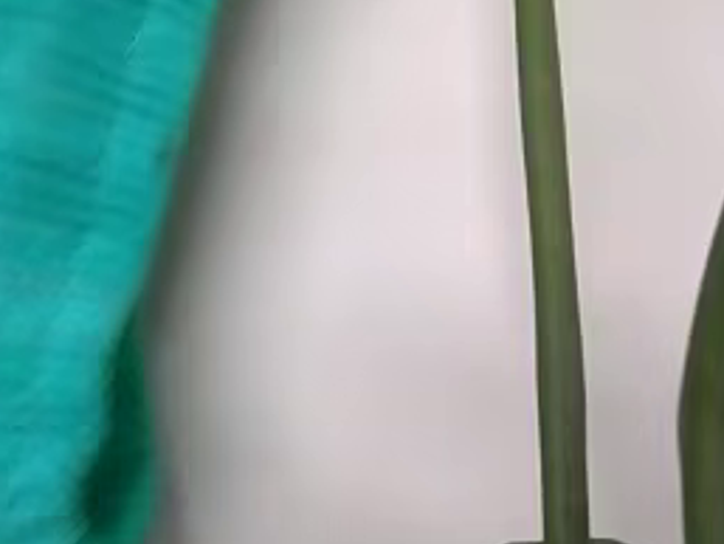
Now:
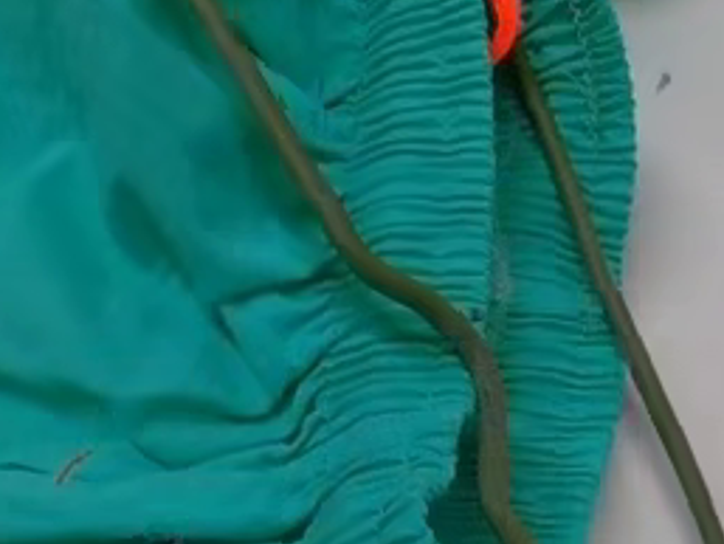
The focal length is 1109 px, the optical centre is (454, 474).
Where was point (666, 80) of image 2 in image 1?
out of view
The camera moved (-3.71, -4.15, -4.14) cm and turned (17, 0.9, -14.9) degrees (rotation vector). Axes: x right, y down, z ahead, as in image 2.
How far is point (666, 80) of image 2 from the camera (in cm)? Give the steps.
Match in image 1: out of view, so can't triangulate
Estimated depth ≈ 21.3 cm
